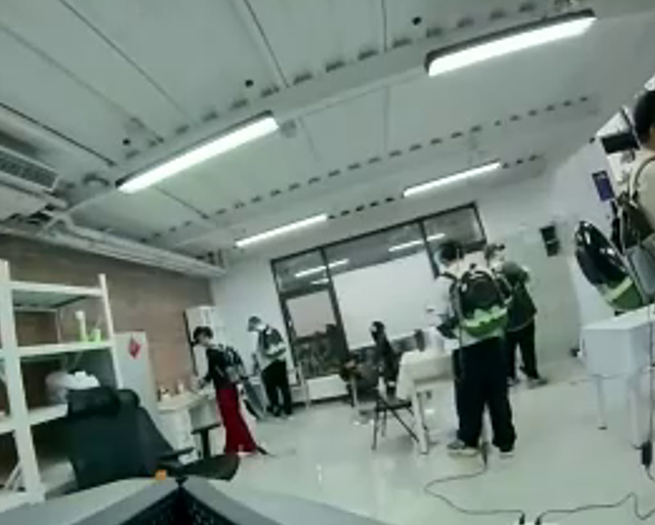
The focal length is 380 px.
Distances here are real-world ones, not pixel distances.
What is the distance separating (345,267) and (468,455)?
3277mm

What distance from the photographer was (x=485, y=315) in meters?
2.674

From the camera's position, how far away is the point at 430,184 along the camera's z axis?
15.170ft

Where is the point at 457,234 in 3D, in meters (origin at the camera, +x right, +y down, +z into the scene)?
(1.858, -0.393, 5.633)

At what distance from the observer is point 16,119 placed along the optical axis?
5.197 feet

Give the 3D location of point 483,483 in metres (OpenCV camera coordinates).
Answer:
(1.057, 1.334, 2.254)

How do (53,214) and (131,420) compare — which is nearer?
(131,420)

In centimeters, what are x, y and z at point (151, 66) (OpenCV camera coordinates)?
(-94.1, -117.5, 191.9)

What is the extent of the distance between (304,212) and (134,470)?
385.9 cm

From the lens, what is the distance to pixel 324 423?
454.8 centimetres

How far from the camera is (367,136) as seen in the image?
376.1cm

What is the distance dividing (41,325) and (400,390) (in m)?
2.990

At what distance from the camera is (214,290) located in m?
5.675

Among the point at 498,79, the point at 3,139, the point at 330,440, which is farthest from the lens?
the point at 330,440

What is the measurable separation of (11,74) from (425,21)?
2505mm

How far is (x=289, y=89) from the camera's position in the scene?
2.573m

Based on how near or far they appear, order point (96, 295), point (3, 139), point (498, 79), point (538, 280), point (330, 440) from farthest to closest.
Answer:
point (538, 280) → point (330, 440) → point (498, 79) → point (96, 295) → point (3, 139)

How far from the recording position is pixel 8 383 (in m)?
1.475

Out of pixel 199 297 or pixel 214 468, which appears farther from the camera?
pixel 199 297

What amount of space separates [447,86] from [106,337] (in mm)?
3475

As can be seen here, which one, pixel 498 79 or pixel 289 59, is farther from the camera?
pixel 498 79

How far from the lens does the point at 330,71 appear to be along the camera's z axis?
254.8 centimetres

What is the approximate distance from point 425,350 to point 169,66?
9.984ft
